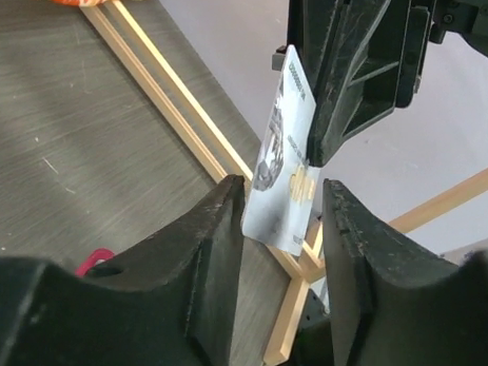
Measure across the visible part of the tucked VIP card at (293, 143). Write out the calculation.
True size ≈ 5.4 cm
Edges: (269, 244), (308, 83)
Apparent size = √((308 − 269)² + (244 − 83)²) = 166 px
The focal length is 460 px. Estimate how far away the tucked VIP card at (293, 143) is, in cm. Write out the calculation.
Distance = focal length × true size ÷ apparent size = 460 × 5.4 ÷ 166 = 15.0 cm
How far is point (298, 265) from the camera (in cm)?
56.4
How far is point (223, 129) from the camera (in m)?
0.651
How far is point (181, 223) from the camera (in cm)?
10.3
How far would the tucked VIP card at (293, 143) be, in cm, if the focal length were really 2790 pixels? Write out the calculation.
Distance = focal length × true size ÷ apparent size = 2790 × 5.4 ÷ 166 = 90.8 cm
